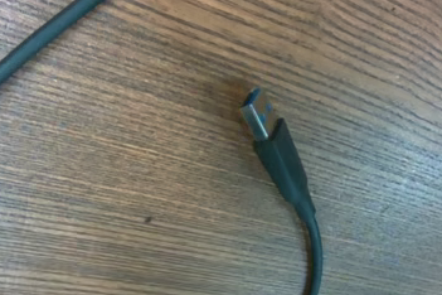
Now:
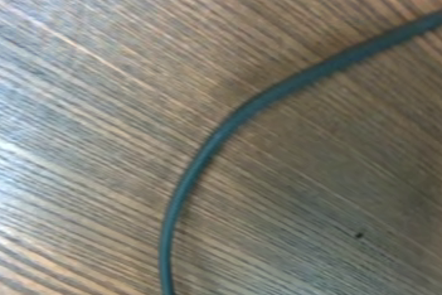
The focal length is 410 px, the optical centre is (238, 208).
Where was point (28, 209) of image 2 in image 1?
out of view
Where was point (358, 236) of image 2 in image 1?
[148, 220]
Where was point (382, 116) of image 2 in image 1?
[109, 96]
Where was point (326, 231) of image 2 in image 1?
[111, 225]
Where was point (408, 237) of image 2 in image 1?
[201, 206]
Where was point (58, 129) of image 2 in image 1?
out of view
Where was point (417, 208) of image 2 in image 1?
[195, 176]
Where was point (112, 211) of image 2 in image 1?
out of view
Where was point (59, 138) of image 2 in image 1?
out of view
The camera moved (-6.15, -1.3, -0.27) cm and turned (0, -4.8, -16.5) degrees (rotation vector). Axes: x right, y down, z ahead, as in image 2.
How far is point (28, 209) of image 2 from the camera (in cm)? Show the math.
Match in image 1: out of view, so can't triangulate
Estimated depth ~ 13.0 cm
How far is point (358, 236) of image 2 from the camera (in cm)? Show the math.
Match in image 1: (148, 220)
Lens distortion: small
With the camera's turn undone = (148, 220) rotated by (0, 4.8, 16.5) degrees = (183, 199)
Shift in x = 183 - 358 = -175 px
Pixels from centre = 183 - 238 = -55 px
Depth = (focal length * move right - pixels from centre * move ahead) / shift = (410 * (-6.15) - (-55) * (-0.27)) / (-175) = (-2521.5 - 14.85) / (-175) = -2536.35 / (-175) = 14.5 cm
